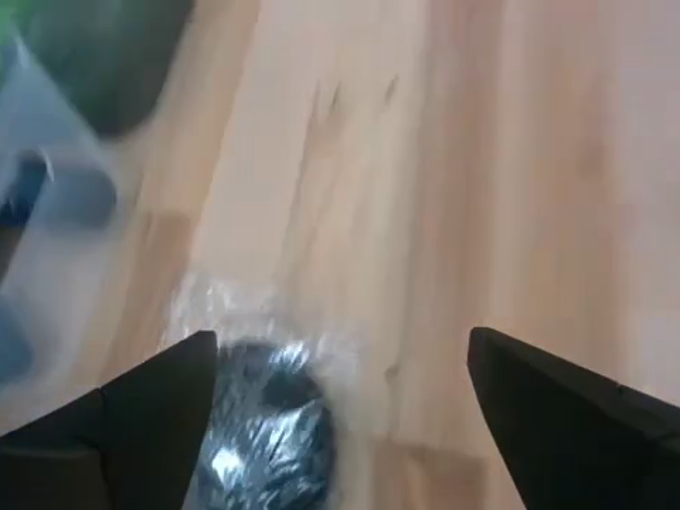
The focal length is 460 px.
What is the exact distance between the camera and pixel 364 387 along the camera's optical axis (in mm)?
180

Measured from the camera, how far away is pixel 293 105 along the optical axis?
0.242 m

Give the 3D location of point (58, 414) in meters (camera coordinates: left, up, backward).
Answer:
(0.040, -0.023, -0.062)

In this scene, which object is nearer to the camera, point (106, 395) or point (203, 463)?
point (106, 395)

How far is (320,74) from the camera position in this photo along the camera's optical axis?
0.247 meters

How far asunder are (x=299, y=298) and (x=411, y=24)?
0.162 m

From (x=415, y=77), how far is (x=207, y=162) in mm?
115

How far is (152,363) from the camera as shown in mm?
81

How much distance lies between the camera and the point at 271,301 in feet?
0.656

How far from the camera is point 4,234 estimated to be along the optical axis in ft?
0.722

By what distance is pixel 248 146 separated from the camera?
0.774 feet

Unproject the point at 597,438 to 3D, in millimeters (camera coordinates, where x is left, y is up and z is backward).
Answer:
(-38, -27, -69)

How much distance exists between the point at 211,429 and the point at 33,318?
85 millimetres

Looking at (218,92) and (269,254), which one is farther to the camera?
(218,92)

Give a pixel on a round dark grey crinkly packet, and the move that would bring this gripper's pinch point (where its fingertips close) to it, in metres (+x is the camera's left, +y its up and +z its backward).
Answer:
(264, 427), offset (0.031, -0.047, -0.066)

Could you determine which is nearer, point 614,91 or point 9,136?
point 9,136

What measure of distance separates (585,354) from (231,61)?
23.1 centimetres

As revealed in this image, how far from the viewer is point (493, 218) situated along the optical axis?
0.654 ft
